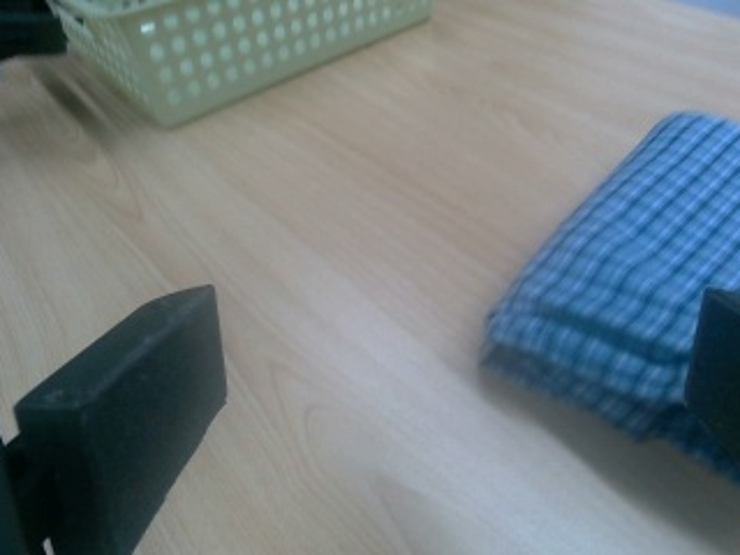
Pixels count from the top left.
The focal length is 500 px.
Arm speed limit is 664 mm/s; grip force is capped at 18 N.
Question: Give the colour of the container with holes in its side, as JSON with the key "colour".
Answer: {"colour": "pale green"}

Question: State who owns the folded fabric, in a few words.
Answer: Can't tell from the photo

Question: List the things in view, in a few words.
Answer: Basket, folded checked cloth, wooden tabletop, gripper fingers

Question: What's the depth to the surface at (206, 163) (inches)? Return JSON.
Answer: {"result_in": 13.2}

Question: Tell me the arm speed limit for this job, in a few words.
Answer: 664 mm/s

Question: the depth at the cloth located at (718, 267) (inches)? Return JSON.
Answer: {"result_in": 7.5}

